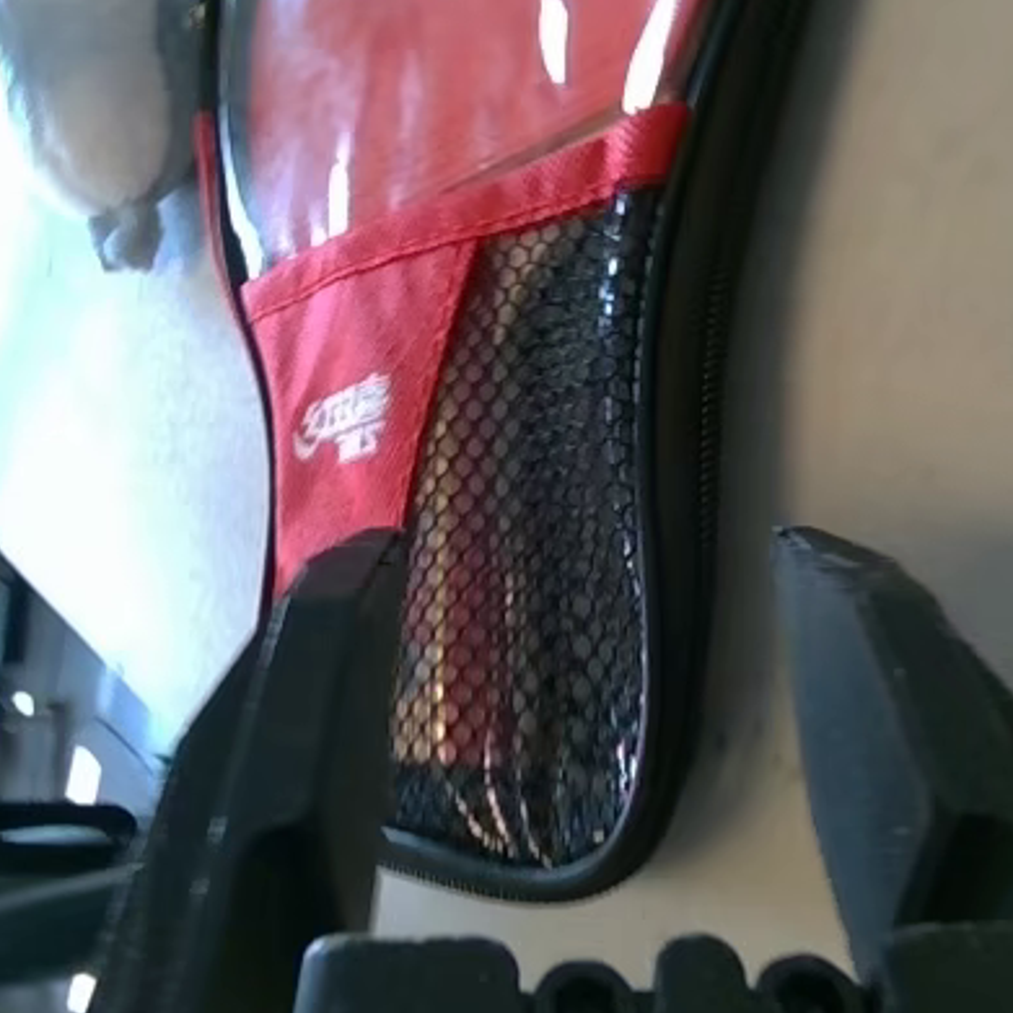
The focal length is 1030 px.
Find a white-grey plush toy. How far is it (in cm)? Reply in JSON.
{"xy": [91, 6], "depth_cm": 29.1}
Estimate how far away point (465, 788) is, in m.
0.175
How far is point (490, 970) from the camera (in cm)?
6.1
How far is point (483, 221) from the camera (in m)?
0.186
